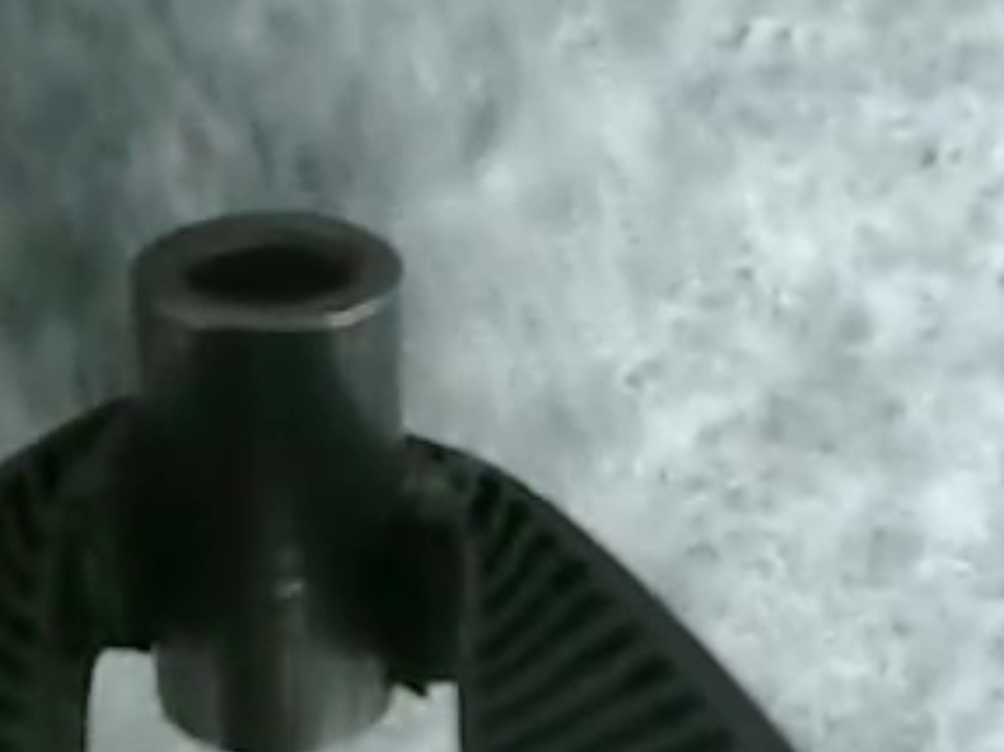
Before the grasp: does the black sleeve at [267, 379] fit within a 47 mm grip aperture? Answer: Yes
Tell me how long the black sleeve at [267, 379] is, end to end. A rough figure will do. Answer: 39 mm
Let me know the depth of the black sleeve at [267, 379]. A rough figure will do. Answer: 105 mm
